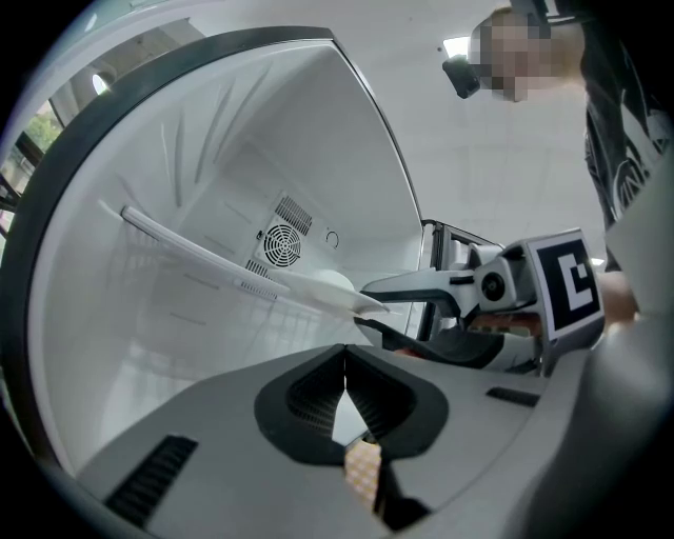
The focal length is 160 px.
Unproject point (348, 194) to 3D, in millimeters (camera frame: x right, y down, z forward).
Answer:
(17, -151, 302)

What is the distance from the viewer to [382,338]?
0.420 feet

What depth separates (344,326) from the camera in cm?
34.2

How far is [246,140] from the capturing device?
0.682 feet

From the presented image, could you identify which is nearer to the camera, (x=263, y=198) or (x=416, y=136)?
(x=263, y=198)

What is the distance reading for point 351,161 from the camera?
0.231 m

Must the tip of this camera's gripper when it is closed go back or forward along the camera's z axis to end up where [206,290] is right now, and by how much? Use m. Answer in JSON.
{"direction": "forward", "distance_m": 0.091}

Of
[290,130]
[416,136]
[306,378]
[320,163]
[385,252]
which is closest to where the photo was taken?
[306,378]

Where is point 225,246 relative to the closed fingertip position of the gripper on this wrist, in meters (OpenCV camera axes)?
(-0.186, -0.088, 0.108)

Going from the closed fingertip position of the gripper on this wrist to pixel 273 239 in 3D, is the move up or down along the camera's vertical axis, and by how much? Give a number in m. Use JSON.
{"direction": "up", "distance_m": 0.108}

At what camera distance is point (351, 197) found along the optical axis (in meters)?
0.309

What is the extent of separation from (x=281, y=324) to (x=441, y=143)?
3.101m

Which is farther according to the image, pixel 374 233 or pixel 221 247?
pixel 374 233

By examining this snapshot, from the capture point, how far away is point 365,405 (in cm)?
8.5

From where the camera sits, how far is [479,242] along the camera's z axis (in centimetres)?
30.1

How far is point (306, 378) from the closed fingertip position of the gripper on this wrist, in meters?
0.047

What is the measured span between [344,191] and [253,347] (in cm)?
35.1

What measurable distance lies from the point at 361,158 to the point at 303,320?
13.54 inches

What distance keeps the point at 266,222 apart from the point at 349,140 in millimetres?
194

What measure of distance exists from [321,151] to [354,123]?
7.2 cm

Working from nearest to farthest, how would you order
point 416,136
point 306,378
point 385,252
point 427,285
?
point 306,378 < point 427,285 < point 385,252 < point 416,136

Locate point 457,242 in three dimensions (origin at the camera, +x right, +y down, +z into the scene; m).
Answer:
(0.255, -0.057, 0.298)

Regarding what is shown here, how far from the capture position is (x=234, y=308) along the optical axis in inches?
9.28

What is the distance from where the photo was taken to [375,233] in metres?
0.388

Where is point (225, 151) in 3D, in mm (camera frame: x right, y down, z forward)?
(-163, -170, 168)

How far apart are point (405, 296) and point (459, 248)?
0.264 m

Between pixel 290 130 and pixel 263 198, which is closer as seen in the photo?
pixel 290 130
